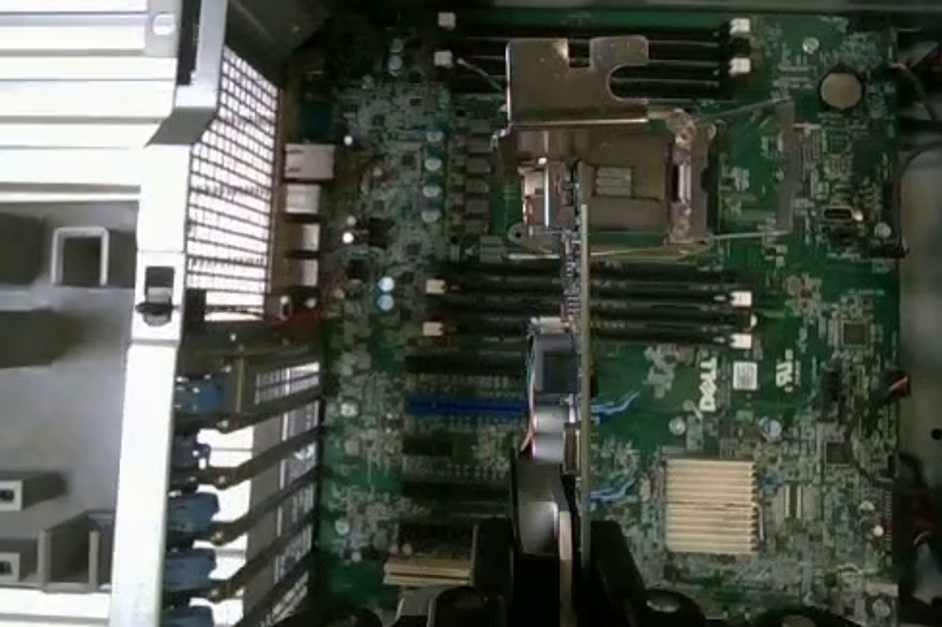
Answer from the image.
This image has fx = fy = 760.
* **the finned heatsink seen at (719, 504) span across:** 4.6 centimeters.
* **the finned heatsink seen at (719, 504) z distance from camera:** 36.9 centimeters.
